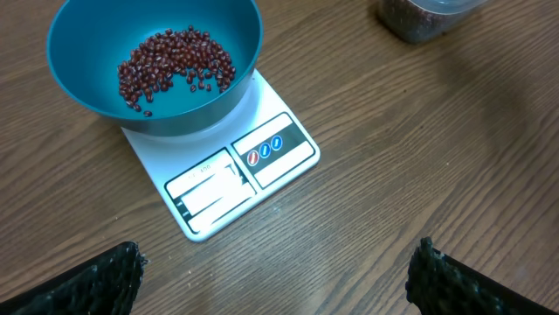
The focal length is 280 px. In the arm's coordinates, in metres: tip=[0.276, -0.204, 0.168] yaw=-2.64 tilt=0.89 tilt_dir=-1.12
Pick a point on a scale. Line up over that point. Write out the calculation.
Scale: at (220, 167)
Spot straight below the gripper: (267, 277)
Error right in the image: about -0.048 m
Error up in the image: about 0.096 m
Image right, in the arm's axes = (cos(yaw), sin(yaw)) = (cos(-2.64), sin(-2.64)) = (-0.877, -0.481)
Image up, in the arm's axes = (-sin(yaw), cos(yaw)) = (0.481, -0.877)
Move = error right * image right + error up * image up = -0.048 * (-0.877, -0.481) + 0.096 * (0.481, -0.877) = (0.088, -0.061) m
New position = tip + move = (0.276, -0.204) + (0.088, -0.061) = (0.364, -0.265) m
Length of the move = sqrt(0.088^2 + (-0.061)^2) = 0.107 m
Lined up already (within 0.02 m)? 0.107 >= 0.02, so no
